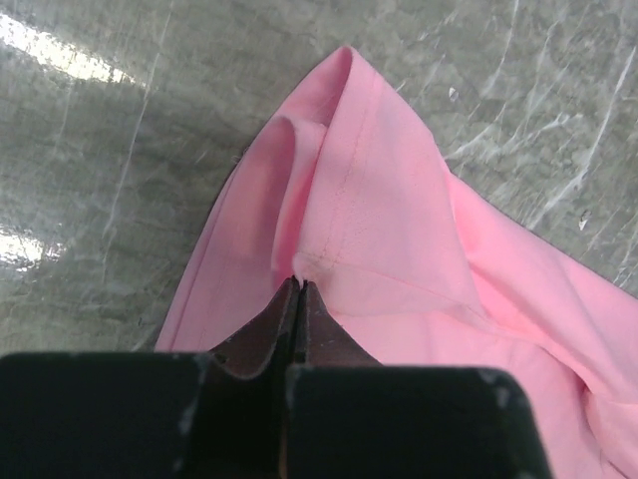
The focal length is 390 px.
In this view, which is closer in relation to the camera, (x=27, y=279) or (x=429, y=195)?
(x=27, y=279)

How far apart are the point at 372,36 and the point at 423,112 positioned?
0.047 m

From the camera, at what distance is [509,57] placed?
0.220m

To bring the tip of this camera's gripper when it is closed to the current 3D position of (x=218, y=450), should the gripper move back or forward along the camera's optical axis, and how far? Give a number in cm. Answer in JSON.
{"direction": "back", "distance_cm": 10.8}

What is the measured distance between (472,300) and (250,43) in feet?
0.594

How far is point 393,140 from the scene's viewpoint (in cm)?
18.2

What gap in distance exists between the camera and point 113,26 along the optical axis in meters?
0.132

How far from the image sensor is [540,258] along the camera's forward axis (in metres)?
0.264

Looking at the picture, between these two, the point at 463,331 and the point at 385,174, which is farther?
the point at 463,331

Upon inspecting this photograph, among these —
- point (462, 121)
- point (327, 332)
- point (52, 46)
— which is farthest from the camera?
point (462, 121)

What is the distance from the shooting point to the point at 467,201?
22.4 centimetres

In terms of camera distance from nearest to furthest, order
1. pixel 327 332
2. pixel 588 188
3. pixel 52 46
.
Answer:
pixel 327 332
pixel 52 46
pixel 588 188

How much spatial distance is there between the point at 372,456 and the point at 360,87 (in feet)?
0.546

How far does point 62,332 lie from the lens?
5.93 inches

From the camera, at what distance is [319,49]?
16.7 centimetres

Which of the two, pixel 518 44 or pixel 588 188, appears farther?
pixel 588 188

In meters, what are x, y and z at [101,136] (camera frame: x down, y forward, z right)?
(-0.038, 0.139, -0.078)

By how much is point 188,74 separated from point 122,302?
3.70 inches

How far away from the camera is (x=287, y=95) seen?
0.167 m

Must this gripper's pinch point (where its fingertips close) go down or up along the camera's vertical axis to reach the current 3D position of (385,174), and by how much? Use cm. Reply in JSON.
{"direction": "up", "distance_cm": 4.9}

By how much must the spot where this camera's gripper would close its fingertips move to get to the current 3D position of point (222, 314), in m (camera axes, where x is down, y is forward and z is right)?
(0.015, 0.025, -0.036)

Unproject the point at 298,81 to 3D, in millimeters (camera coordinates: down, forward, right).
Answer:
(-69, 167, -8)

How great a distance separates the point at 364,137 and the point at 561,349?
0.254 m

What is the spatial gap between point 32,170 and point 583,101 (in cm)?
31.4

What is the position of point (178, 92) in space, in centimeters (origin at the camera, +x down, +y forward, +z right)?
(-5.7, 14.7, -5.2)

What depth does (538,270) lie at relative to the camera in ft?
0.853

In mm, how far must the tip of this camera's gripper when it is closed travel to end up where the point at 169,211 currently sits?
62
